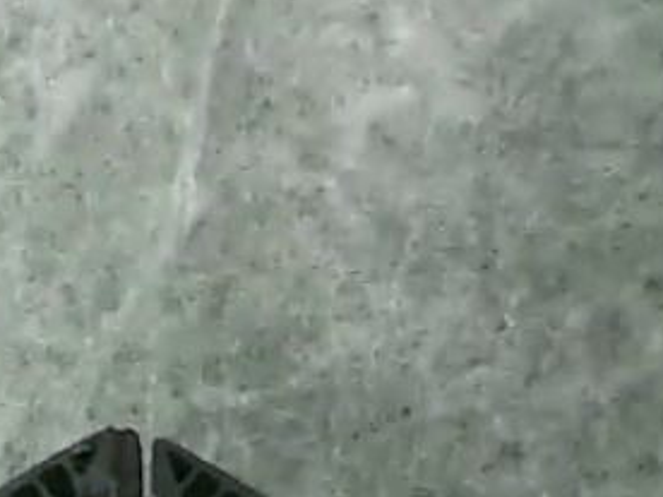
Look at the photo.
Could you estimate how far the spot at 414,162 is from the camera? -> 14 cm
Depth of the spot at 111,339 from the viewer? -> 14 cm
The spot at 121,478 or the spot at 116,18: which one is nearer the camera? -> The spot at 121,478
If I drew a straight line from the spot at 282,147 to the spot at 147,366, how long would it be? -> 3 cm
Is the separation between the spot at 70,162 and the camera under 7.4 cm? -> Nope
The spot at 147,366 — depth? -> 14 cm
